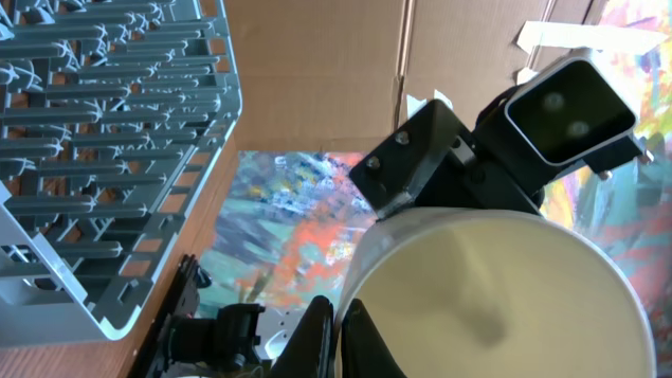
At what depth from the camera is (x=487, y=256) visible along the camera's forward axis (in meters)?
0.113

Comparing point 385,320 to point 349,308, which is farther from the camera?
point 385,320

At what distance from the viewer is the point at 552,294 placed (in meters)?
0.099

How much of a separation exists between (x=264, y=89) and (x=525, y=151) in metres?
0.771

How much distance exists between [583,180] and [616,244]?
0.327m

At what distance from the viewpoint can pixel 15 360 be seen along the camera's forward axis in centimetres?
30.4

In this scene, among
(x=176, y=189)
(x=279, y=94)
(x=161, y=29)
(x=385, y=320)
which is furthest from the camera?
(x=279, y=94)

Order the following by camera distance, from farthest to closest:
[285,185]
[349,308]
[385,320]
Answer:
[285,185] → [385,320] → [349,308]

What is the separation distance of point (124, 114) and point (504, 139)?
418mm

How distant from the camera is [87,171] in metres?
0.336

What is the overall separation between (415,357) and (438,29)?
811 millimetres

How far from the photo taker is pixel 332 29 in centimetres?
77.4

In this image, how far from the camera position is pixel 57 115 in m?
0.299

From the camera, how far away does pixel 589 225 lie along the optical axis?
1.134 metres

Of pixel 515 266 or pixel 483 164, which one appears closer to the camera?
pixel 515 266

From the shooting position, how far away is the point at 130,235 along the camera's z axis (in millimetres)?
394

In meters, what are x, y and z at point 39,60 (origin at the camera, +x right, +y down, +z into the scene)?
(-0.275, -0.119, 0.317)

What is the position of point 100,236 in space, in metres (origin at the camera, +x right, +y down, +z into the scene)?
(-0.264, 0.053, 0.381)

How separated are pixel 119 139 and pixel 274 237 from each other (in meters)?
0.818

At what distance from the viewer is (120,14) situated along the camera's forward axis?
0.377 metres

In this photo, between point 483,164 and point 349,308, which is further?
point 483,164

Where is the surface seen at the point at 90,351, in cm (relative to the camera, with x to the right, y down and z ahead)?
(-28.2, 18.6, 39.1)

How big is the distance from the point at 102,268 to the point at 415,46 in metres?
0.749
